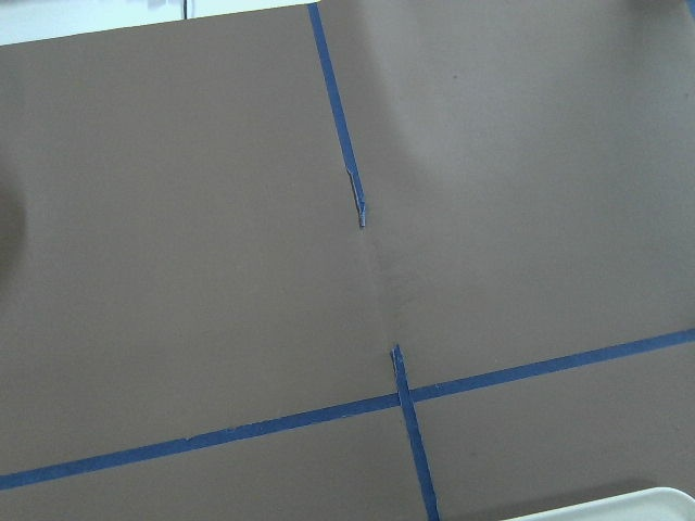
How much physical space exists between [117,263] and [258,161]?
149 millimetres

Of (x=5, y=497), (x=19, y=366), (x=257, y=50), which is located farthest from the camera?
(x=257, y=50)

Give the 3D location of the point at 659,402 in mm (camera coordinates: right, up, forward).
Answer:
(247, -110, 399)

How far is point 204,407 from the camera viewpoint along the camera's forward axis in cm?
38.7

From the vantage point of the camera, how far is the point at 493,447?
0.384 m

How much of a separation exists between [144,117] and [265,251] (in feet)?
0.576

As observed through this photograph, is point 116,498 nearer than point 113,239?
Yes

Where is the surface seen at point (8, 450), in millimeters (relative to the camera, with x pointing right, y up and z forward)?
(-252, -139, 372)

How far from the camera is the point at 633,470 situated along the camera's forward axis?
38.2cm

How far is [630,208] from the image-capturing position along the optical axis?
17.80 inches

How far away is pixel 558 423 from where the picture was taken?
391mm

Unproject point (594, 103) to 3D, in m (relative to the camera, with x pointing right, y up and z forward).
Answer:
(0.238, 0.155, 0.487)

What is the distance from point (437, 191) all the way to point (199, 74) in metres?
0.253

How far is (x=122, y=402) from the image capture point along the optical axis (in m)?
0.386

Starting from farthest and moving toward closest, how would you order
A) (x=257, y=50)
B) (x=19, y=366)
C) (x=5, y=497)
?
(x=257, y=50) → (x=19, y=366) → (x=5, y=497)

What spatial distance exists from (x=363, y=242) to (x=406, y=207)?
0.051 meters

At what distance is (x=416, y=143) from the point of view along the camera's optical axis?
467mm

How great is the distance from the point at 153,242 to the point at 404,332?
224 mm

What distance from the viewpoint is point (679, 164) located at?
0.469m

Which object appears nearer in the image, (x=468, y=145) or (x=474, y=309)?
(x=474, y=309)

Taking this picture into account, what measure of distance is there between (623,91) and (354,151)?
274mm

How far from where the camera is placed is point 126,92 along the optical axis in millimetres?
475
